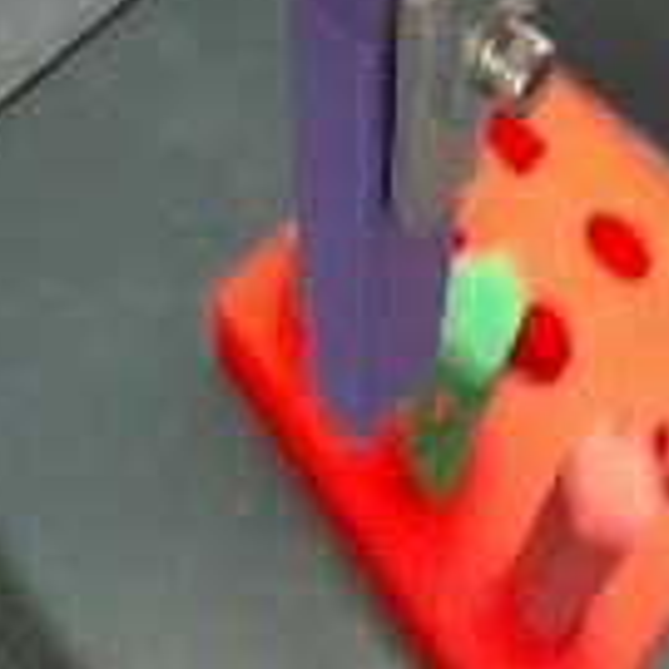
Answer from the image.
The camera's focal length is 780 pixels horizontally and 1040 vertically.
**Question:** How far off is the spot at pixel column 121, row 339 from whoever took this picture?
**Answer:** Its depth is about 17.5 in.

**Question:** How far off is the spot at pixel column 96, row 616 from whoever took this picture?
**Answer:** Its depth is about 15.2 in.

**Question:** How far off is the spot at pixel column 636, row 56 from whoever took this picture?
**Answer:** Its depth is about 19.1 in.

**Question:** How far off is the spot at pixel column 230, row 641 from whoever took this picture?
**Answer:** Its depth is about 15.0 in.

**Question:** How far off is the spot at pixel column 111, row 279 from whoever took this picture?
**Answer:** Its depth is about 18.1 in.

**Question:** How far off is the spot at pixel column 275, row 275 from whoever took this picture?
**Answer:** Its depth is about 15.8 in.

